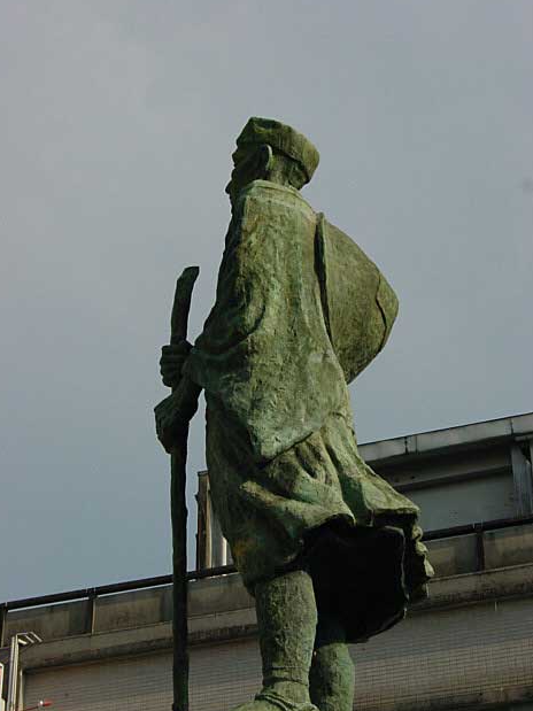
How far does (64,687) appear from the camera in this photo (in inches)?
1214

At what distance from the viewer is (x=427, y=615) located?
28.9 metres

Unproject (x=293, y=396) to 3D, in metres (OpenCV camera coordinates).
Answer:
(0.13, 0.20, 9.20)

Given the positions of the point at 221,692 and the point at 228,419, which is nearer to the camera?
the point at 228,419

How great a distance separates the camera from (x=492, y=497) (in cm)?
3654

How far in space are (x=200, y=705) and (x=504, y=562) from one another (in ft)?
16.6

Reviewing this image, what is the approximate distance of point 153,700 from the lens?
29.6 m

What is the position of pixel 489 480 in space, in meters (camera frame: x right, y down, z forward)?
(4.22, 2.37, 36.38)

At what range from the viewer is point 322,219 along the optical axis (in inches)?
393

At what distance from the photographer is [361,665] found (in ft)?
93.1

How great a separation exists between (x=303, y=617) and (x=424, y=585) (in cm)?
89

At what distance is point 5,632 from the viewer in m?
32.1

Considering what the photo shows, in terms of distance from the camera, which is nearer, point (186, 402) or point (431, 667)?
point (186, 402)

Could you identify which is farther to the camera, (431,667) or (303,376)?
(431,667)

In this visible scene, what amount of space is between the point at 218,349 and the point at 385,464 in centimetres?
2747

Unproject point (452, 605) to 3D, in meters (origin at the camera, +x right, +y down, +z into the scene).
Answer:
(2.78, 3.75, 28.85)

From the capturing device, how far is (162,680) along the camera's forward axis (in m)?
29.9

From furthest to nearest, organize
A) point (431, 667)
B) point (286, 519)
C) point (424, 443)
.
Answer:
point (424, 443)
point (431, 667)
point (286, 519)

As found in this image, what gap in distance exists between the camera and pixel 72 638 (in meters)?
31.2

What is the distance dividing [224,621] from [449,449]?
795cm

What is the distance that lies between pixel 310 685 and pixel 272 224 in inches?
90.3

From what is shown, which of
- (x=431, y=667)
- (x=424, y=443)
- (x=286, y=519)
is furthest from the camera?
(x=424, y=443)

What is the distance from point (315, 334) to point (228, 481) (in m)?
0.88
